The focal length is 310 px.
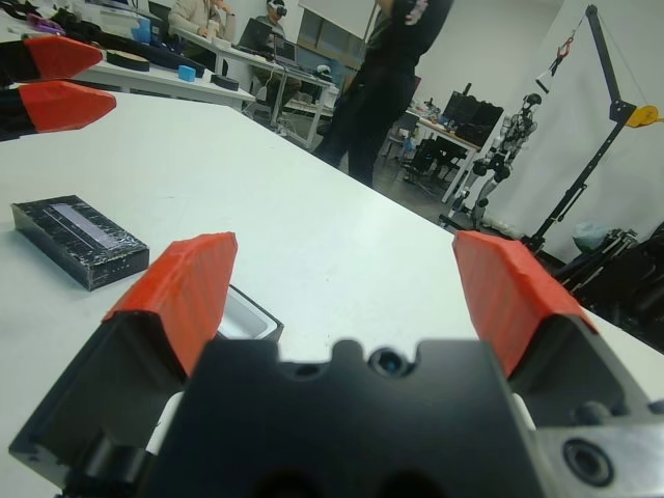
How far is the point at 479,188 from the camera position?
3.155 meters

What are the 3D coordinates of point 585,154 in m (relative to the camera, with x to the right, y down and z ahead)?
(2.109, -0.991, 2.652)

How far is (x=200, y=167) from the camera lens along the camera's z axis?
1.713 feet

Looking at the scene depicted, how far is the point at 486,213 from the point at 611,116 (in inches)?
48.82

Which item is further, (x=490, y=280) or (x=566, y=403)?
(x=490, y=280)

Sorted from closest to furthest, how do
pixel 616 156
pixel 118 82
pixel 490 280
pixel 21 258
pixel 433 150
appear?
pixel 490 280
pixel 21 258
pixel 118 82
pixel 616 156
pixel 433 150

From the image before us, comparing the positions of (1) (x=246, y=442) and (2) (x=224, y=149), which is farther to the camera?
(2) (x=224, y=149)

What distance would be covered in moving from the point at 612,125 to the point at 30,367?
3.563 m

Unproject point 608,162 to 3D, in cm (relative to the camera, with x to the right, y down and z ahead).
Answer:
(224.8, -89.5, 257.4)

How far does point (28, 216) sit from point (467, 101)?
13.547 feet

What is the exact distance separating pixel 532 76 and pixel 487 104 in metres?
0.731

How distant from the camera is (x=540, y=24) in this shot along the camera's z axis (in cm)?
315.0

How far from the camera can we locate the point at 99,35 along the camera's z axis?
38.91 inches

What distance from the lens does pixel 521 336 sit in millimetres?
80

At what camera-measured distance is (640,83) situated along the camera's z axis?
2.311m

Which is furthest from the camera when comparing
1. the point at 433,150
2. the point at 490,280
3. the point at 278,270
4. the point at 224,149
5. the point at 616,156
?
the point at 433,150

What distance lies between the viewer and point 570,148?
8.880 ft

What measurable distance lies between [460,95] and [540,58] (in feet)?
3.337

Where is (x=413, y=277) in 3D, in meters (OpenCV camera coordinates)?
(0.108, 0.014, 0.467)

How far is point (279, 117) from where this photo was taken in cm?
352.5

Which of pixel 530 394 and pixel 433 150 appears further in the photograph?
pixel 433 150

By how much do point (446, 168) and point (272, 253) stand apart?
13.022 ft

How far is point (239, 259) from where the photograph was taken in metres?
0.360
